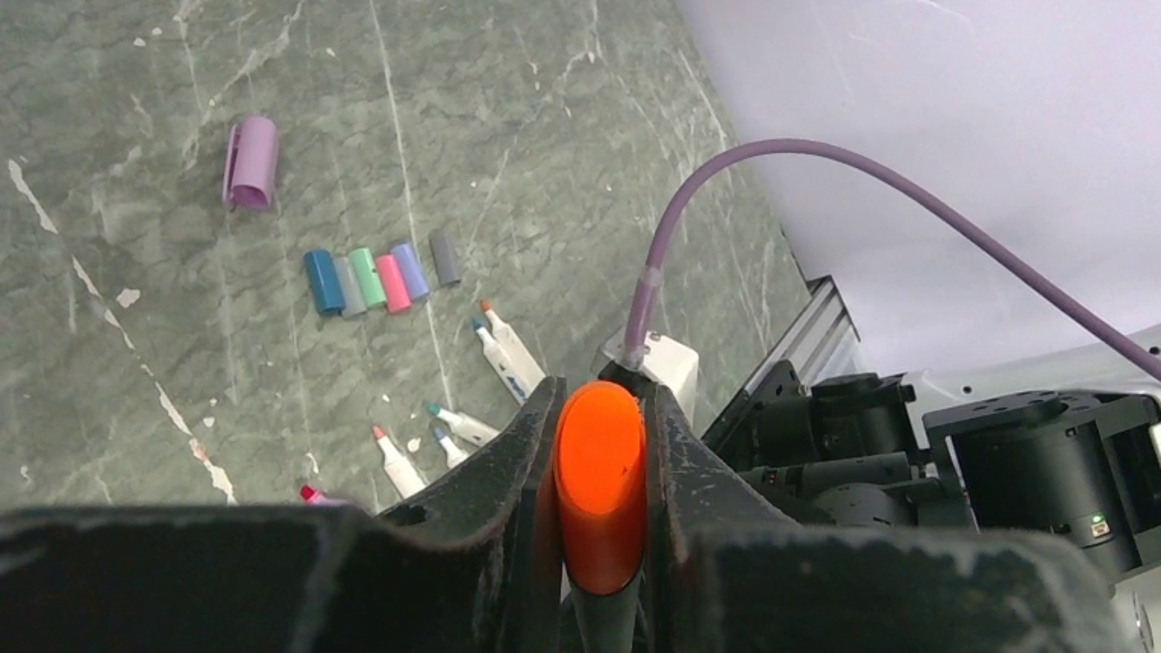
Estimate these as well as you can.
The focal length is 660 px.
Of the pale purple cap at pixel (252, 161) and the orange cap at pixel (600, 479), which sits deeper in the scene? the pale purple cap
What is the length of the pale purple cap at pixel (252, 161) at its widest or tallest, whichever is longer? 43 millimeters
